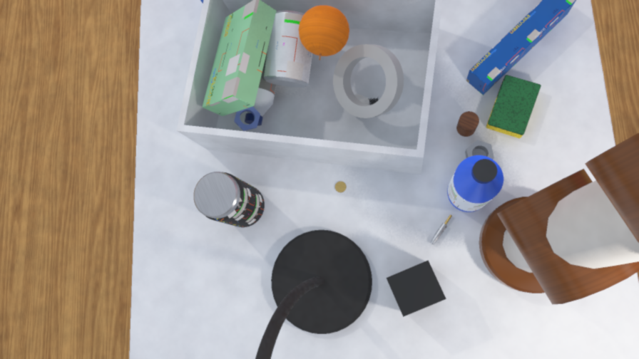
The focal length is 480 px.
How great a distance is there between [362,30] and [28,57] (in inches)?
61.52

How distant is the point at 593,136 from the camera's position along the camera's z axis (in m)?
0.754

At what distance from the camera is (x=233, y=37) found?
0.765 metres

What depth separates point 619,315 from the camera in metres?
0.702

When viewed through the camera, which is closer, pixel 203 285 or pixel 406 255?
pixel 406 255

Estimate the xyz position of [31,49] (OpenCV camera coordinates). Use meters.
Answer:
(-1.109, -0.500, 1.845)

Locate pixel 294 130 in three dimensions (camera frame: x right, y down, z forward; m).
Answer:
(-0.043, -0.086, 0.840)

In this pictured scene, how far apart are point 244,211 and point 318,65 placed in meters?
0.302

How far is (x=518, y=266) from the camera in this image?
0.685 meters

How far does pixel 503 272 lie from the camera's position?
708mm

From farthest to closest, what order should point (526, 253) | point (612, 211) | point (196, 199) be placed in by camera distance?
point (196, 199)
point (526, 253)
point (612, 211)

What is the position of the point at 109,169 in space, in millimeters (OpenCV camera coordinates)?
(-739, -34, 1689)

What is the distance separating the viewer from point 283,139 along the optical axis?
2.350 feet

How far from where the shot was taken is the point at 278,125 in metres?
0.848

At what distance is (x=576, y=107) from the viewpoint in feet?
2.516

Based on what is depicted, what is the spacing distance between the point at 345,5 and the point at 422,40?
0.150 m

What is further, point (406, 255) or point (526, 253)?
point (406, 255)

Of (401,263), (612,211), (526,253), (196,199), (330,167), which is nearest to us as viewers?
(612,211)

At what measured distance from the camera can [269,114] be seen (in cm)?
85.5

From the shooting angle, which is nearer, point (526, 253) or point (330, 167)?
point (526, 253)

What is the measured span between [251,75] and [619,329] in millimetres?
658

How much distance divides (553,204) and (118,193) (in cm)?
149.2

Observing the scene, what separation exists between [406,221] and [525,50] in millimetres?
333
